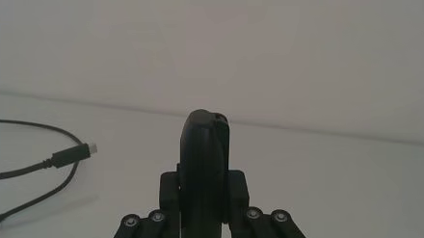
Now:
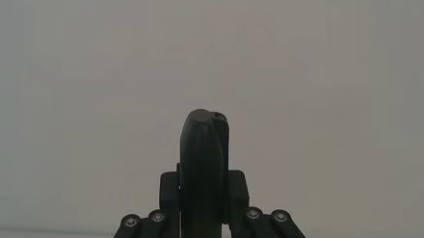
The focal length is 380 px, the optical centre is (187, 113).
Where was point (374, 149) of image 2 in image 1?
[283, 40]
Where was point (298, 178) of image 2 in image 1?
[216, 60]
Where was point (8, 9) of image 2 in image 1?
out of view
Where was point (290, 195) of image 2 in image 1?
[208, 74]
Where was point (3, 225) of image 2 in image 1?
out of view
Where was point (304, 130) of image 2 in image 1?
[227, 15]
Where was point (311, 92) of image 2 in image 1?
out of view
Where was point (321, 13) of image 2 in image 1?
out of view
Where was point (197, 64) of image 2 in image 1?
out of view
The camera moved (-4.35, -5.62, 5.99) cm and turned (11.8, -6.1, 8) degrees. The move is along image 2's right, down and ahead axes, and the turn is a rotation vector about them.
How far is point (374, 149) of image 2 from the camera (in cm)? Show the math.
Same point in image 1: (283, 40)
Lens distortion: small
Corrected for the turn = (283, 40) rotated by (-11.8, 6.1, -8) degrees = (319, 102)
Parallax in x = 319 - 374 = -55 px
Pixels from centre = 319 - 187 = 132 px
Depth = (focal length × move right - pixels from centre × move ahead) / parallax = (380 × (-4.35) - 132 × 5.99) / (-55) = (-1653 - 790.68) / (-55) = -2443.68 / (-55) = 44.4 cm
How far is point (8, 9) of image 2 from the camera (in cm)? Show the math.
Same point in image 1: out of view, so can't triangulate
Depth by eye ≈ 49.6 cm
